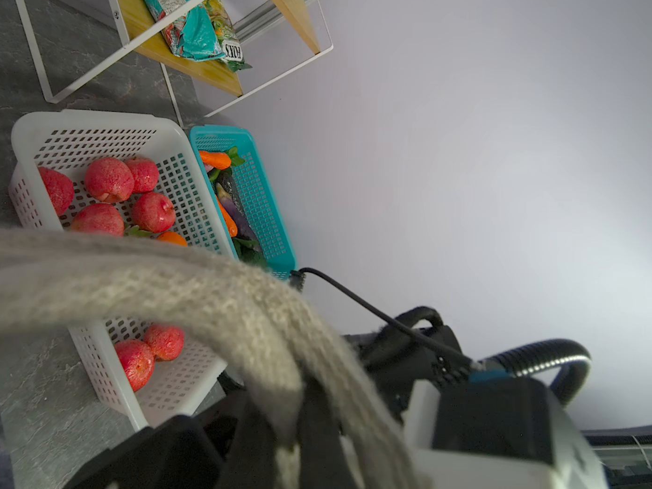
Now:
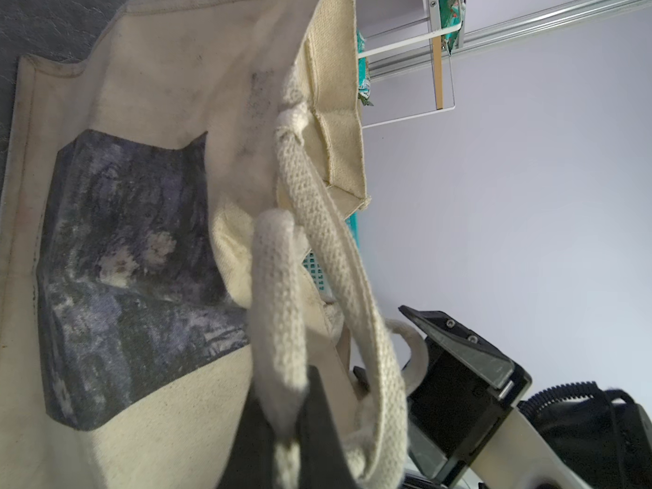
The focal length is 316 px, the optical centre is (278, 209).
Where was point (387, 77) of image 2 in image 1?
[267, 29]
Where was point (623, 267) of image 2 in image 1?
[529, 172]
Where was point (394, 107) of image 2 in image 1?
[277, 61]
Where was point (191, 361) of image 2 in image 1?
out of view
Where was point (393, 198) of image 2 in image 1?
[300, 162]
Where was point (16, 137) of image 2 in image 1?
out of view
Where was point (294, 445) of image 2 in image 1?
on the gripper
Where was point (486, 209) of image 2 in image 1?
[392, 148]
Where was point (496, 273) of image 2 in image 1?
[416, 213]
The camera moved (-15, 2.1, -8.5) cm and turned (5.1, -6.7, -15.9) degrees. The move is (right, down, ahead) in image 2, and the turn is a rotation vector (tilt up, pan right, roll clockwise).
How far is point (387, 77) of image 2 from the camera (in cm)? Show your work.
Match in image 1: (267, 29)
Lens distortion: small, but non-square pixels can throw off triangulation
Depth by eye ≈ 88.7 cm
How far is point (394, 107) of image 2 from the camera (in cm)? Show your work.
Match in image 1: (277, 61)
Lens distortion: small, but non-square pixels can throw off triangulation
Depth by eye ≈ 87.3 cm
